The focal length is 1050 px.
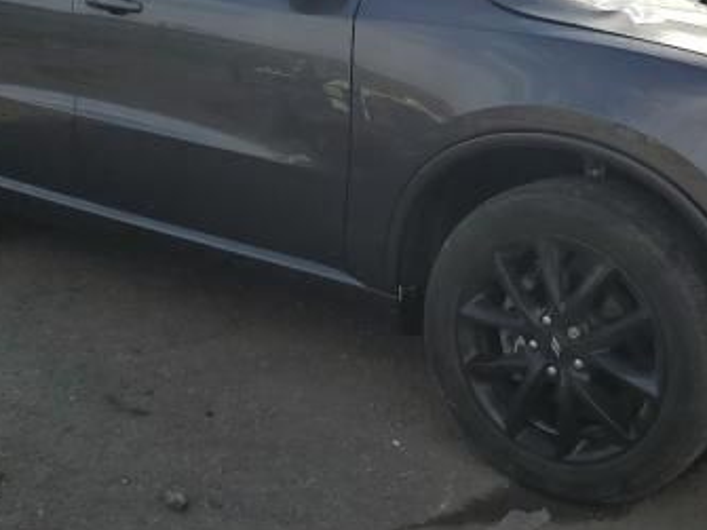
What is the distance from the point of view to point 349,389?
3.55m

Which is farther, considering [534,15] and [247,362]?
[247,362]

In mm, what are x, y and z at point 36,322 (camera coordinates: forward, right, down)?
(4085, -1192, 210)

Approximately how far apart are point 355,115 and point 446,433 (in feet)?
3.37

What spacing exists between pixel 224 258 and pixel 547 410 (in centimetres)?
124

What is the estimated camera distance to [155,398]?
11.4ft

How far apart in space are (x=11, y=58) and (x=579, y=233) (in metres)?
2.30

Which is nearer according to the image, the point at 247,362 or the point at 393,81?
the point at 393,81

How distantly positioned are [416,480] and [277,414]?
22.6 inches

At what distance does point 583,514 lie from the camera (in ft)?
9.30

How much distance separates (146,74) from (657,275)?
1.81 metres

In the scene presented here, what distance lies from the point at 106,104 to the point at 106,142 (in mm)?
134

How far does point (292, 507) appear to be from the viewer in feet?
9.39

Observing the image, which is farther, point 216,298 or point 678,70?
point 216,298

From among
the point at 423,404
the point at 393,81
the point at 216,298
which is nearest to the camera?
the point at 393,81

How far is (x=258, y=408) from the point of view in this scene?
3413 millimetres

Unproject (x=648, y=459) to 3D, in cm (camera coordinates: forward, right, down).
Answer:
(265, 75, 49)

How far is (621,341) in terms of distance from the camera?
263 centimetres

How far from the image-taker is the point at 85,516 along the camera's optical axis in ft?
9.27

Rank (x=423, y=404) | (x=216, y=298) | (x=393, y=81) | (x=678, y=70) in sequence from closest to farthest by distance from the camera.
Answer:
1. (x=678, y=70)
2. (x=393, y=81)
3. (x=423, y=404)
4. (x=216, y=298)

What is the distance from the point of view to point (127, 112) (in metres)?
3.53

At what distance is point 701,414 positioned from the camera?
254 cm

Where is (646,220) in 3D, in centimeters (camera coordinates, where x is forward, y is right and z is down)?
(254, 72, -11)
